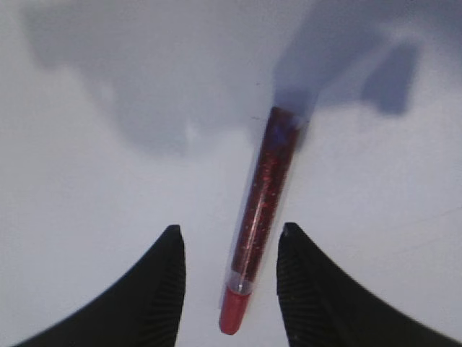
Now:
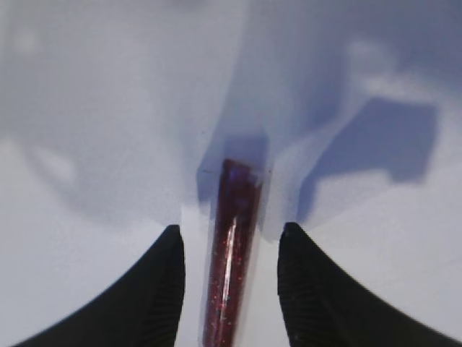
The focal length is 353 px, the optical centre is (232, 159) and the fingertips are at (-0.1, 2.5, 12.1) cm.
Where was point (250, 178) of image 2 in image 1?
[292, 122]
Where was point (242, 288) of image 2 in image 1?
[268, 233]
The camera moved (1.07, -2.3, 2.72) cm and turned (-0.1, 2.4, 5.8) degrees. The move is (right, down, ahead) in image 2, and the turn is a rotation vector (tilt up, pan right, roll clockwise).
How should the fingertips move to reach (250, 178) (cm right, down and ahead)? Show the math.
In image 1: (292, 122)
Lens distortion: small
With the camera's turn undone = (292, 122) rotated by (0.1, -2.4, -5.8) degrees = (273, 117)
Parallax in y = 117 - 178 = -61 px
Pixels from centre = 117 - 159 = -42 px
Depth = (focal length * move down - pixels from centre * move ahead) / parallax = (353 * (-2.3) - (-42) * 2.72) / (-61) = (-811.9 - (-114.24)) / (-61) = -697.66 / (-61) = 11.4 cm
Right of the camera = (x - centre x) * depth / focal length = (250 - 232) * 11.4 / 353 = 0.6 cm
Down from the camera = (y - centre y) * depth / focal length = (178 - 159) * 11.4 / 353 = 0.6 cm
From the fingertips = (right, down, depth) - fingertips = (0.6, 0.6, 11.4) - (-0.1, 2.5, 12.1) = (0.7, -1.9, -0.7) cm
Is that point where the fingertips would close? no
